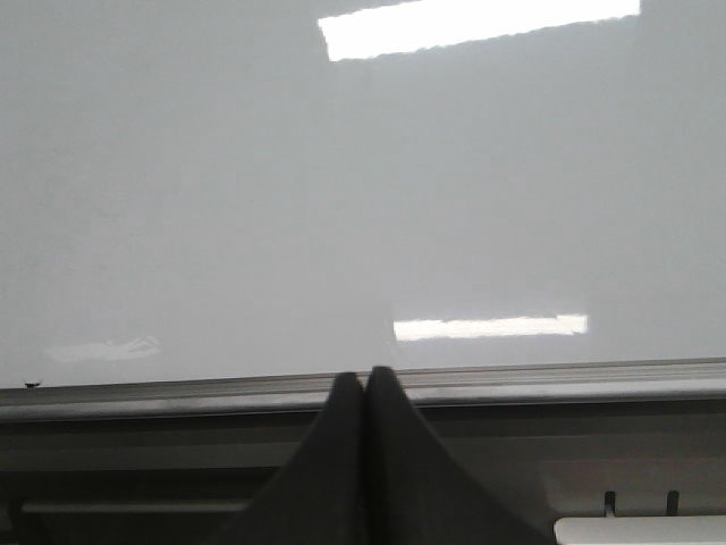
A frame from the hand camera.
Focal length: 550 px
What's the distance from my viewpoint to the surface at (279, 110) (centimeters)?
It's roughly 36.4 cm from the lens.
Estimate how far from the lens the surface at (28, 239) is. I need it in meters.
Roughly 0.388 m from the viewpoint.
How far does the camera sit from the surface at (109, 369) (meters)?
It's about 0.362 m away.
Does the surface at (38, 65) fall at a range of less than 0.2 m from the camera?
No.
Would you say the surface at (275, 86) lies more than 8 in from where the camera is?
Yes.
